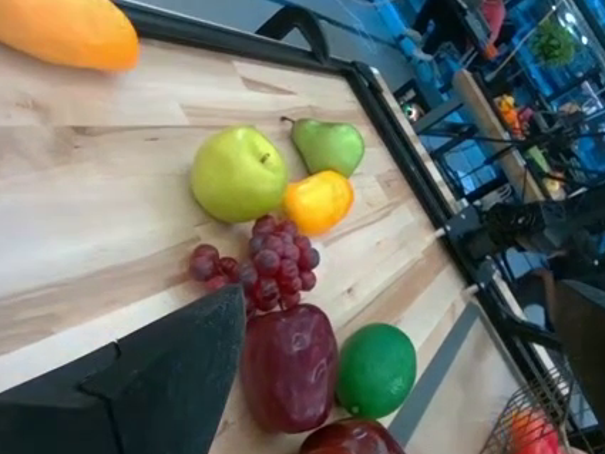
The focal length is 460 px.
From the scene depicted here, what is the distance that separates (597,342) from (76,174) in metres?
0.318

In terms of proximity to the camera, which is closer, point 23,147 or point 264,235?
point 23,147

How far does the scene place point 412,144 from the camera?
0.853 metres

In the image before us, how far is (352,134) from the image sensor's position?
0.532 meters

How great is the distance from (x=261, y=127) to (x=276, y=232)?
177 mm

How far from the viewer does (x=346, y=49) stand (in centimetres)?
347.5

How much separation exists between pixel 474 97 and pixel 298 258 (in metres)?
1.757

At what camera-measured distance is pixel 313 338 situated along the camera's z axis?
0.312 metres

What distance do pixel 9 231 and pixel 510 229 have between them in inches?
25.02

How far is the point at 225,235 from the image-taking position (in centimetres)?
39.3

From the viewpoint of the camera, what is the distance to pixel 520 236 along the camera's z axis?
0.675 m

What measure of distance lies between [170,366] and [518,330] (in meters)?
0.748

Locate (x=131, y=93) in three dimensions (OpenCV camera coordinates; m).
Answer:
(-0.138, -0.110, 0.394)

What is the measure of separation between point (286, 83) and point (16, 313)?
0.444 metres

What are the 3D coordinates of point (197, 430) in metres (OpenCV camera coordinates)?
(-0.019, 0.036, 0.085)

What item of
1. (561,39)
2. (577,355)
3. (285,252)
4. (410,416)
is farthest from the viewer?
(561,39)

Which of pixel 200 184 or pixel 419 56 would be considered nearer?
pixel 200 184

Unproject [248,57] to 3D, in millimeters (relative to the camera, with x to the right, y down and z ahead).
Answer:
(-64, -205, 568)

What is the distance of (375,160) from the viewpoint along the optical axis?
0.702 metres

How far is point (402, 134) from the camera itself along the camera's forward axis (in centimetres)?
81.0

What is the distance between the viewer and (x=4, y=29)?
1.013ft

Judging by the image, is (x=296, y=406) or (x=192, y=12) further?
(x=192, y=12)

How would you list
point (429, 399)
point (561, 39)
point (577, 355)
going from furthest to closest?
1. point (561, 39)
2. point (429, 399)
3. point (577, 355)
